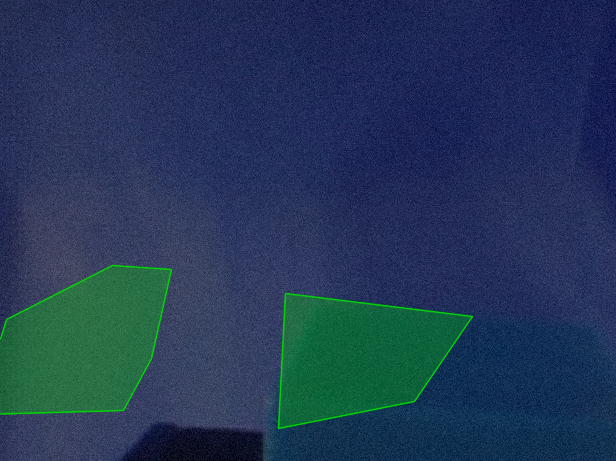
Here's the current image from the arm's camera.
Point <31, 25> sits 447 mm from the camera.
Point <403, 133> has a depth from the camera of 506 mm.
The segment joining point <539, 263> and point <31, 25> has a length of 236 mm.
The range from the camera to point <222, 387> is 442 mm.
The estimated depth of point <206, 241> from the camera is 506 mm.
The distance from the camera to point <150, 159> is 501 mm.
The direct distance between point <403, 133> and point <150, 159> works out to 115 mm.
